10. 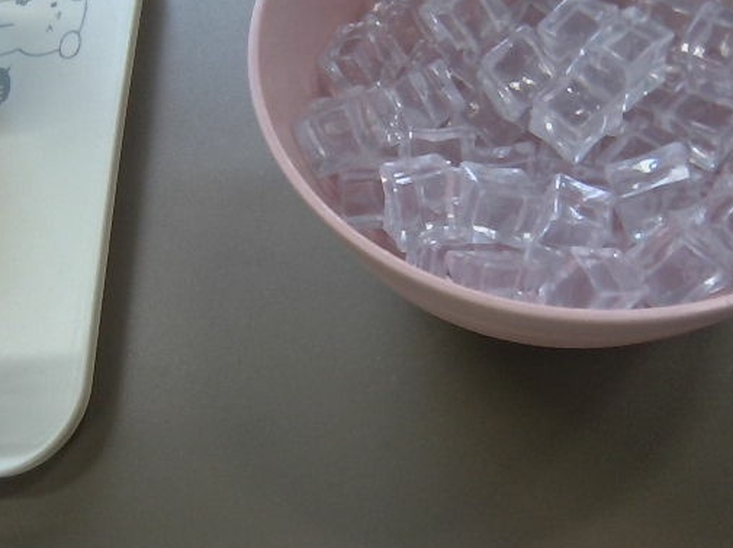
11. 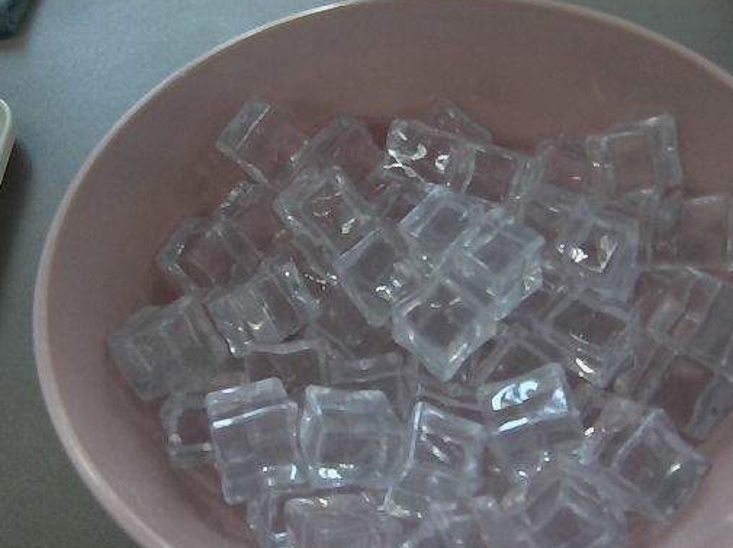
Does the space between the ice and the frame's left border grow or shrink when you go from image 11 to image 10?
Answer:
grow
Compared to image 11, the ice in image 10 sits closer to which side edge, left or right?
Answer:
right
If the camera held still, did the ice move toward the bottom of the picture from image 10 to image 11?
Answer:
yes
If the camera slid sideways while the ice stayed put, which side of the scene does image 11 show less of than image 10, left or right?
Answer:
left
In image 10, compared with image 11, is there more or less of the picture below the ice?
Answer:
more
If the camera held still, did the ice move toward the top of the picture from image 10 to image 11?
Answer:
no
